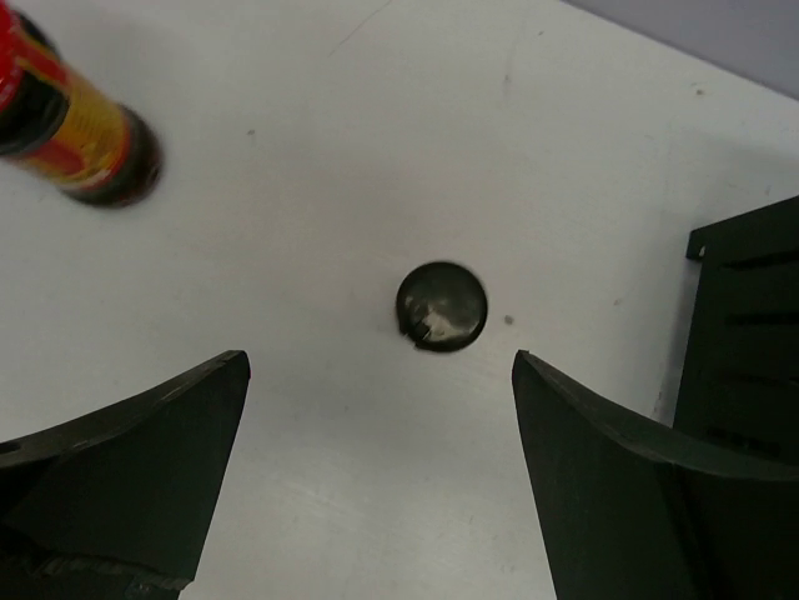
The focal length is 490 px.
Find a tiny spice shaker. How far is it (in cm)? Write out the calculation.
Position in the image: (68, 134)
Edge pixels: (14, 164), (88, 81)
Apparent span = √((88 - 14)² + (164 - 81)²) = 111 px
Real span ≈ 5.2 cm
Distance from the camera = focal length · real span / apparent span = 490 · 5.2 / 111 = 23.0 cm
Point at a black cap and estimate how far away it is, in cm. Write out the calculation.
Position in the image: (442, 303)
Edge pixels: (396, 306), (487, 306)
Apparent span = 487 - 396 = 91 px
Real span ≈ 4.0 cm
Distance from the camera = focal length · real span / apparent span = 490 · 4.0 / 91 = 21.5 cm
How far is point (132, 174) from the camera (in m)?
0.29
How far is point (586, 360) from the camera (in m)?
0.32
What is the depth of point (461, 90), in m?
0.32
